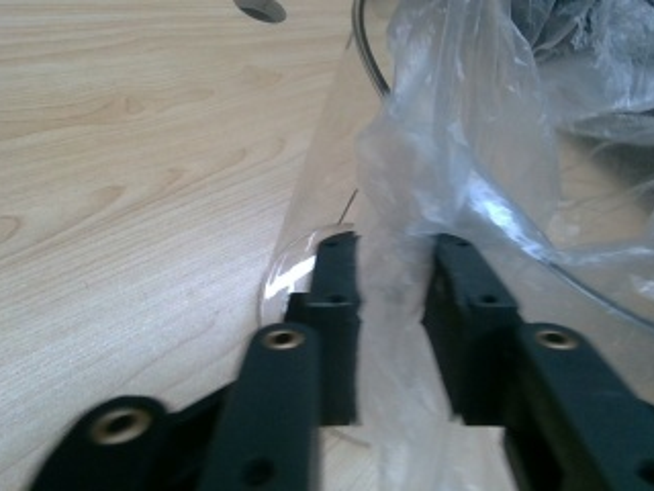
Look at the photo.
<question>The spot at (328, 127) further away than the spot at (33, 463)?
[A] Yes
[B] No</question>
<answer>A</answer>
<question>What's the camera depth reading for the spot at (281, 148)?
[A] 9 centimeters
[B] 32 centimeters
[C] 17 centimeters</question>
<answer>B</answer>
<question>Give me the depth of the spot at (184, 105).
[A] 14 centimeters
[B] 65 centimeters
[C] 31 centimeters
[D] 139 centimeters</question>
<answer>C</answer>
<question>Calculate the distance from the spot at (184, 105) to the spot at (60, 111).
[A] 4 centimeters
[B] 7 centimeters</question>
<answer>B</answer>
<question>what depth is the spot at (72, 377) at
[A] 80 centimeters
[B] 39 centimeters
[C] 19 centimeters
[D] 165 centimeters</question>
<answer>C</answer>
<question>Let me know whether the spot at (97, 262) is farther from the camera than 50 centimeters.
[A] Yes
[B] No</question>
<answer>B</answer>
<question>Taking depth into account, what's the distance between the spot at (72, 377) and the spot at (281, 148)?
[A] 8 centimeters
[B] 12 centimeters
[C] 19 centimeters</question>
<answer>C</answer>
